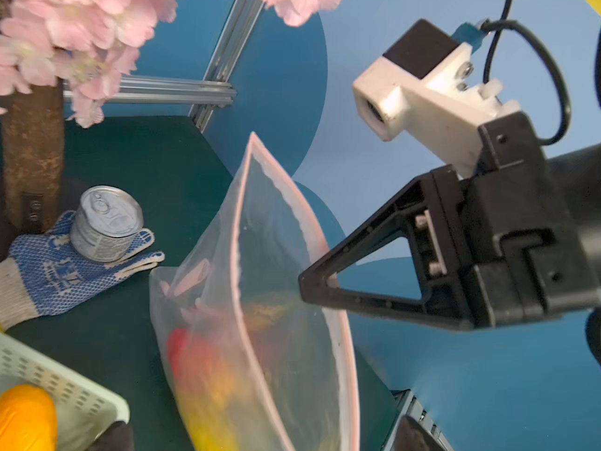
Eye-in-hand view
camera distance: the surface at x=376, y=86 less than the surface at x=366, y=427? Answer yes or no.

yes

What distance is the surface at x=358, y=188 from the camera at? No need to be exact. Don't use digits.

fifty-six centimetres

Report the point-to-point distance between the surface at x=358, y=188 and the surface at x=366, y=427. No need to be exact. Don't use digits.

thirty-seven centimetres

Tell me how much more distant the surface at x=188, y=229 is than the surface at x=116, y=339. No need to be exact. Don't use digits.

fifteen centimetres

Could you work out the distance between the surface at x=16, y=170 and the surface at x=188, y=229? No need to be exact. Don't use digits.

twenty-five centimetres

